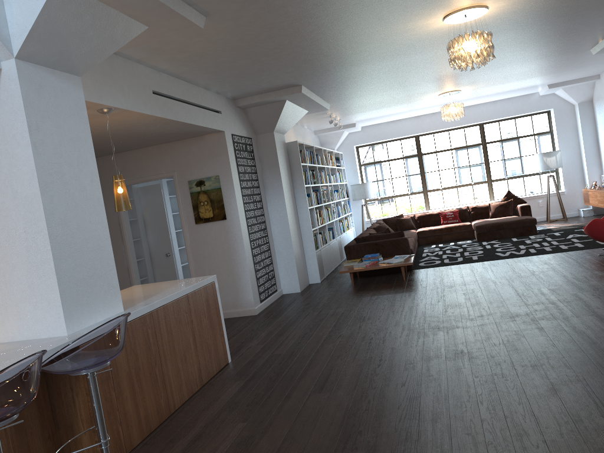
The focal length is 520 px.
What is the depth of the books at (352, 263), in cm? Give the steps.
Edges: (343, 263), (361, 261)
Actual size ~ 28.4 cm
Apparent size = sqrt((361 - 343)**2 + (263 - 261)**2) = 18 px
Depth = focal length * actual size / apparent size = 520 * 28.4 / 18 = 820.4 cm
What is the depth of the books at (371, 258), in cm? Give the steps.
Edges: (362, 259), (382, 257)
Actual size ~ 33.0 cm
Apparent size = sqrt((382 - 362)**2 + (259 - 257)**2) = 20 px
Depth = focal length * actual size / apparent size = 520 * 33.0 / 20 = 858.0 cm
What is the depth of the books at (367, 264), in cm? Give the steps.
Edges: (353, 266), (378, 261)
Actual size ~ 40.0 cm
Apparent size = sqrt((378 - 353)**2 + (266 - 261)**2) = 25 px
Depth = focal length * actual size / apparent size = 520 * 40.0 / 25 = 832.0 cm
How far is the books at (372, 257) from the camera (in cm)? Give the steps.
Edges: (362, 259), (382, 257)
Actual size ~ 32.7 cm
Apparent size = sqrt((382 - 362)**2 + (259 - 257)**2) = 20 px
Depth = focal length * actual size / apparent size = 520 * 32.7 / 20 = 850.2 cm
